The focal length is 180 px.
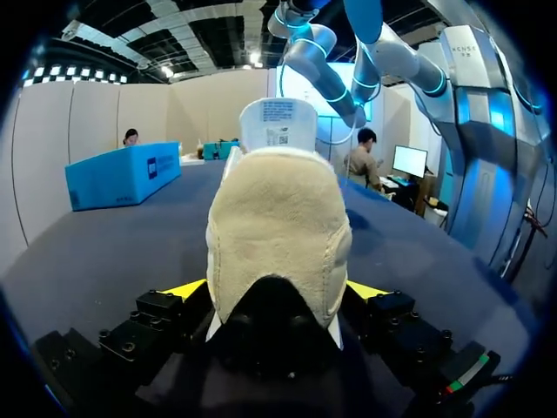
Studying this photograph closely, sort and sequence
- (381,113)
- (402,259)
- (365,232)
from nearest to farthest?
(402,259), (365,232), (381,113)

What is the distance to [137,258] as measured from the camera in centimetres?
17.8

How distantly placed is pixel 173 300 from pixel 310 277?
0.201 ft

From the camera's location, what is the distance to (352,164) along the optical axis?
1781mm

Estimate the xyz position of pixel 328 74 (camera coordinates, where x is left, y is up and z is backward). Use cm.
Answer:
(-14.6, 39.4, -39.9)

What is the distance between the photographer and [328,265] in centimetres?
6.4

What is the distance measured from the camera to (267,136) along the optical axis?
169mm

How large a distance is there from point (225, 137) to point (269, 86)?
877 millimetres

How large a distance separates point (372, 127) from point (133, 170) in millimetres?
2608

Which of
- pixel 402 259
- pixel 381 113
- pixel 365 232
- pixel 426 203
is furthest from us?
pixel 381 113

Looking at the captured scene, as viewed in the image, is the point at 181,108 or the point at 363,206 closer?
the point at 363,206

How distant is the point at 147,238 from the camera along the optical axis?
0.224 m

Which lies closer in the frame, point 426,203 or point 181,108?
point 426,203

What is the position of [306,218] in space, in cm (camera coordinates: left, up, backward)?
(-1.0, -0.2, -6.2)

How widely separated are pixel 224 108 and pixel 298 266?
2.527 meters

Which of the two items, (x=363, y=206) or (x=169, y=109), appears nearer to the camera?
(x=363, y=206)

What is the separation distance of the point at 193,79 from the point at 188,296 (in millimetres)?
2854

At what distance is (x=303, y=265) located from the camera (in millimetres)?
63

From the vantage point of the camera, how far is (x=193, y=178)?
59.3 cm

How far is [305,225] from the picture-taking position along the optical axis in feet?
0.206

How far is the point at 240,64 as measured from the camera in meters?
4.401

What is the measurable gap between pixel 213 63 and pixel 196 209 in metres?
6.517

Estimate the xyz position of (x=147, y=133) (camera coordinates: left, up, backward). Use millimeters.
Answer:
(1786, 1099, -1905)
